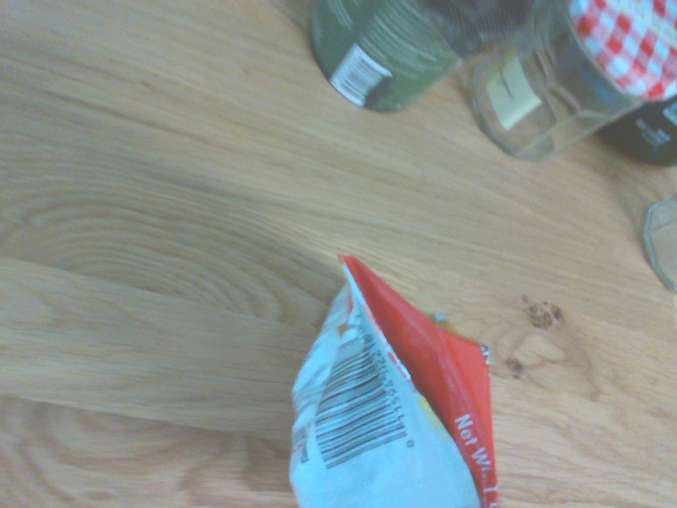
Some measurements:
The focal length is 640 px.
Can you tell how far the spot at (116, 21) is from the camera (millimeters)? 296 mm
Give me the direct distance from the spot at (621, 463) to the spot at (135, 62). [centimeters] 33.8 cm
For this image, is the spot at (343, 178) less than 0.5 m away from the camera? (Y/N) Y
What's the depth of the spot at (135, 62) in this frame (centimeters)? 29.5 cm
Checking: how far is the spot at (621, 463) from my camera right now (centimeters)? 37.2 cm
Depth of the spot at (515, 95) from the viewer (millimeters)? 365 mm
